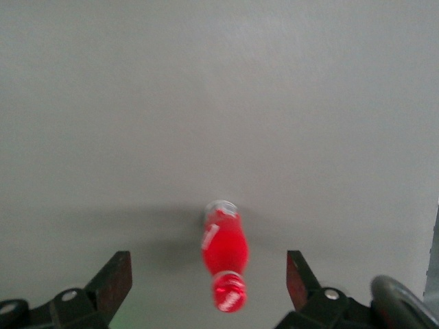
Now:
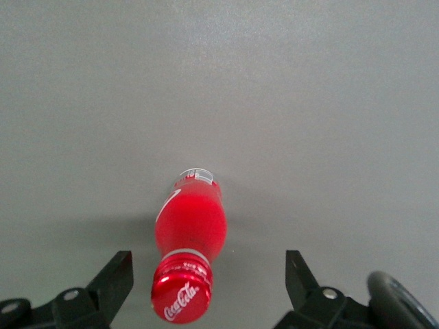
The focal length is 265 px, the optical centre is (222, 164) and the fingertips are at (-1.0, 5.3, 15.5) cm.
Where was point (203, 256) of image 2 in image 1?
[238, 274]
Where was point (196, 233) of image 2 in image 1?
[230, 259]
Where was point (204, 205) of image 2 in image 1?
[233, 239]
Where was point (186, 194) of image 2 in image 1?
[223, 231]
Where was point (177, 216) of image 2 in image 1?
[217, 248]
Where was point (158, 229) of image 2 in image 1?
[207, 256]
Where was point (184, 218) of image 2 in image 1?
[222, 249]
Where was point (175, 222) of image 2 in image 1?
[217, 252]
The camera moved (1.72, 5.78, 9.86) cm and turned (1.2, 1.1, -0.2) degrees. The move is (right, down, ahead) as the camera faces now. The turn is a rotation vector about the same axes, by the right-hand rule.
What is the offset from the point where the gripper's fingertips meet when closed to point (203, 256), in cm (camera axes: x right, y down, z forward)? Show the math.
Same point in image 1: (238, 274)
Lens distortion: small
Without the rotation = (238, 274) rotated by (-1.2, -1.1, 0.2) degrees = (233, 281)
Disparity in x = 233 - 203 = 30 px
Pixels from centre = 233 - 222 = 11 px
Depth = (focal length × move right - pixels from centre × move ahead) / disparity = (265 × 1.72 - 11 × 9.86) / 30 = (455.8 - 108.46) / 30 = 347.34 / 30 = 11.6 cm
Right of the camera = (x - centre x) × depth / focal length = (203 - 222) × 11.6 / 265 = -0.8 cm
Down from the camera = (y - centre y) × depth / focal length = (256 - 164) × 11.6 / 265 = 4.0 cm
Offset = (right, down, depth) - fingertips = (-0.8, 4.0, 11.6) - (-1.0, 5.3, 15.5) = (0.2, -1.3, -3.9) cm
Between the fingers? maybe
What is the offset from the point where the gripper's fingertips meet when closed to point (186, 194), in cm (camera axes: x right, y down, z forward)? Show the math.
Same point in image 1: (223, 231)
Lens distortion: small
Without the rotation = (223, 231) rotated by (-1.2, -1.1, 0.2) degrees = (218, 237)
Disparity in y = 237 - 194 = 43 px
Pixels from centre = 237 - 164 = 73 px
Depth = (focal length × move down - pixels from centre × move ahead) / disparity = (265 × 5.78 - 73 × 9.86) / 43 = (1531.7 - 719.78) / 43 = 811.92 / 43 = 18.9 cm
Right of the camera = (x - centre x) × depth / focal length = (186 - 222) × 18.9 / 265 = -2.6 cm
Down from the camera = (y - centre y) × depth / focal length = (194 - 164) × 18.9 / 265 = 2.1 cm
Offset = (right, down, depth) - fingertips = (-2.6, 2.1, 18.9) - (-1.0, 5.3, 15.5) = (-1.6, -3.2, 3.4) cm
Between the fingers? no
